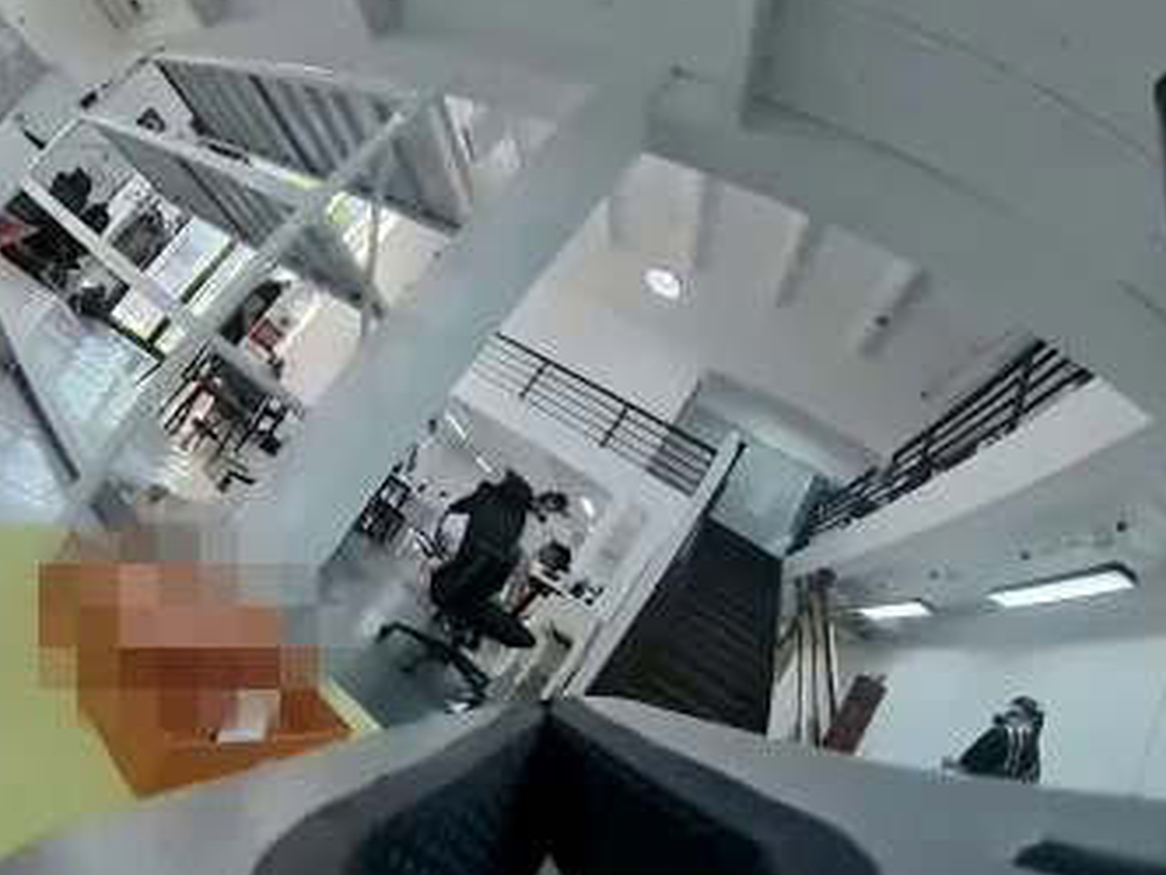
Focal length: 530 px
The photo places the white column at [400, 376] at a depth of 1.54 m.
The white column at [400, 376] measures 0.28 m across.
